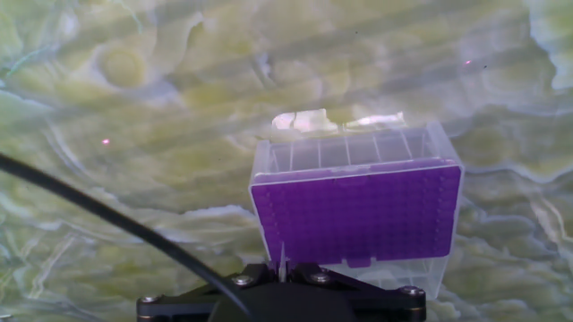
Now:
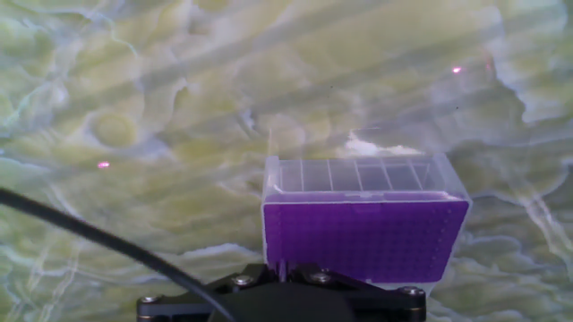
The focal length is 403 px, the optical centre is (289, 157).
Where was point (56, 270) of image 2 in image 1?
[51, 223]
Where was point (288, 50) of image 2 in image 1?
out of view
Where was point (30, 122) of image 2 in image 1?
[35, 52]
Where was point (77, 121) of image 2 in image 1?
[84, 54]
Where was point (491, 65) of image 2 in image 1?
[526, 21]
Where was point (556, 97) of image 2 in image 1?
out of view
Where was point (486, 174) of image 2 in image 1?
[507, 145]
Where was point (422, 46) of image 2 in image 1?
out of view
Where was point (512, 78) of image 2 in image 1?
[546, 37]
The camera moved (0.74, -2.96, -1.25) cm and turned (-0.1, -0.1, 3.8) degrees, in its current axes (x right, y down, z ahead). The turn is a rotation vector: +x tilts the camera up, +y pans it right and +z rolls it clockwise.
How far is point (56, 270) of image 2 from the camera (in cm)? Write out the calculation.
Match in image 1: (51, 223)
Lens distortion: small
Corrected for the turn = (51, 223) rotated by (0.1, 0.1, -3.8) degrees = (57, 238)
Parallax in y = 238 - 270 = -32 px
Pixels from centre = 238 - 157 = 81 px
Depth = (focal length * move down - pixels from centre * move ahead) / parallax = (403 * (-2.96) - 81 * (-1.25)) / (-32) = (-1192.88 - (-101.25)) / (-32) = -1091.63 / (-32) = 34.1 cm
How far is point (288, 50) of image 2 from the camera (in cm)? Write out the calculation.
Match in image 1: out of view, so can't triangulate
Depth by eye ≈ 22.0 cm
